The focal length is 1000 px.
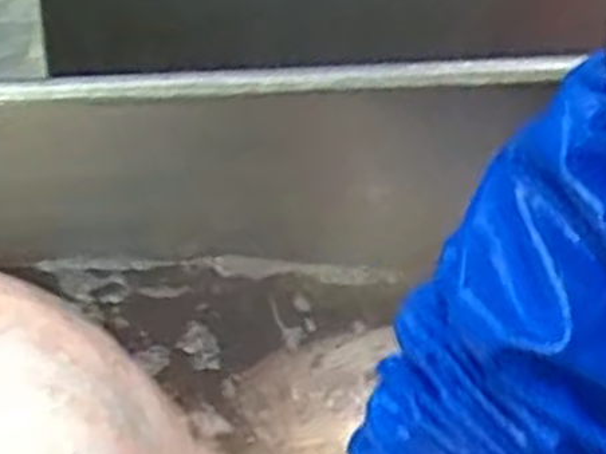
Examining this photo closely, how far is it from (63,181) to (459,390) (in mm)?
354

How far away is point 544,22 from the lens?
0.934 m

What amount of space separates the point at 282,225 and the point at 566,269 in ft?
1.146

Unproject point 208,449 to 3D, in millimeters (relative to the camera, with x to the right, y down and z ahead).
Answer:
(-55, 130, 575)

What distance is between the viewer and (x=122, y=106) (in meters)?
0.605

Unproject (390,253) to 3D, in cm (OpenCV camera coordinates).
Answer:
(5.9, 1.9, 70.8)

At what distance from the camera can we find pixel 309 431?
23.76 inches

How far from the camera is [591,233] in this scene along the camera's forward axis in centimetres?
34.1

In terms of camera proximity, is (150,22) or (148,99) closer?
(148,99)

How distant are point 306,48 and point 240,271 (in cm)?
27.2

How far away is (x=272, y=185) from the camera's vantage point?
65.6 centimetres

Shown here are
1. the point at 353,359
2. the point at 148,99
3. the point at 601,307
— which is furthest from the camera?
the point at 353,359

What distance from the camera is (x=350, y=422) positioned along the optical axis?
615 mm

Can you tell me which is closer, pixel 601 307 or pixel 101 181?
pixel 601 307

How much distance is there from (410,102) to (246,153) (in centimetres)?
10.3

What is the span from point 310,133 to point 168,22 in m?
0.258

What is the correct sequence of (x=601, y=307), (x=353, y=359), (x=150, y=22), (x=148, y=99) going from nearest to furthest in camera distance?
(x=601, y=307) → (x=148, y=99) → (x=353, y=359) → (x=150, y=22)

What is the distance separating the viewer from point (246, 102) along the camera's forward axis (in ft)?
1.993

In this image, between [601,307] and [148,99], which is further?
[148,99]

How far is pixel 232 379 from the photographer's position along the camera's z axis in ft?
2.055

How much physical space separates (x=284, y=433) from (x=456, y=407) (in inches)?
9.59

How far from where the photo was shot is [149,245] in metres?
0.688

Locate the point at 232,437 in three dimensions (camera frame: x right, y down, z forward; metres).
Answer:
(-0.042, 0.126, 0.593)
